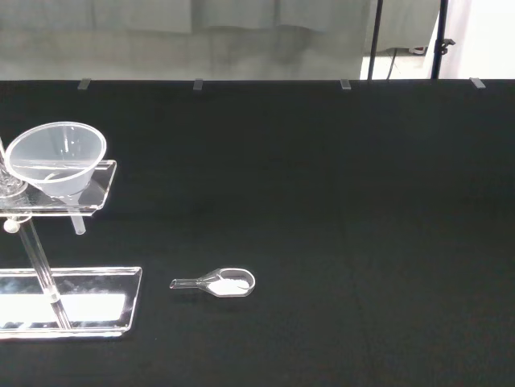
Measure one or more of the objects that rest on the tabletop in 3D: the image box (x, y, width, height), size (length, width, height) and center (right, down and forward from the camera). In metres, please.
- clear plastic scoop: [170, 268, 85, 30], [0.106, 0.030, 0.018], [-0.057, 0.115, 0.619] m

